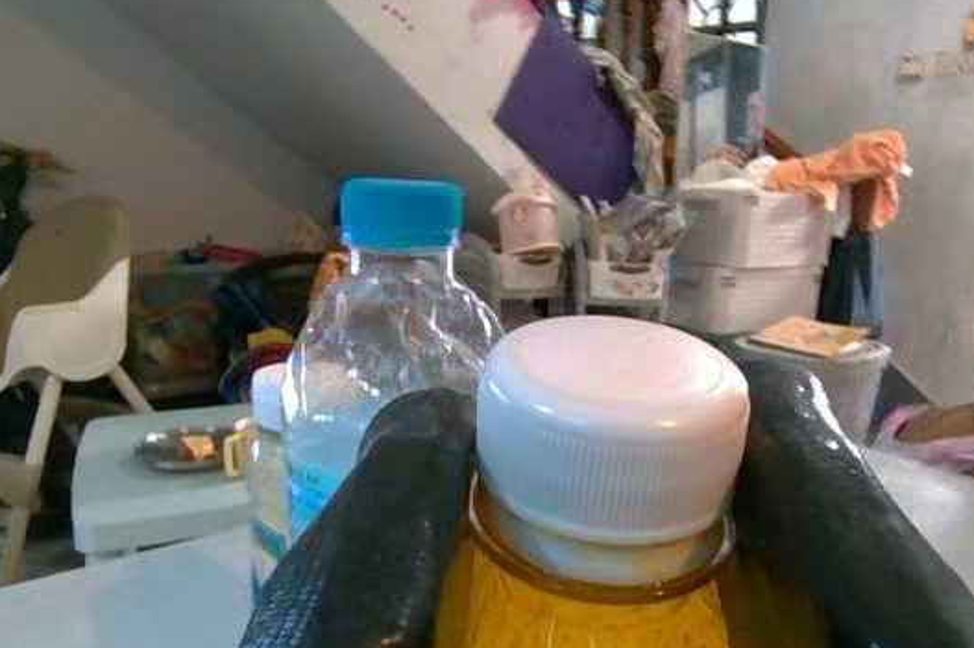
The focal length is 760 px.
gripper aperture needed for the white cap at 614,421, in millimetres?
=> 26 millimeters.
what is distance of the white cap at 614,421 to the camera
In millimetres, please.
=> 67 millimeters.
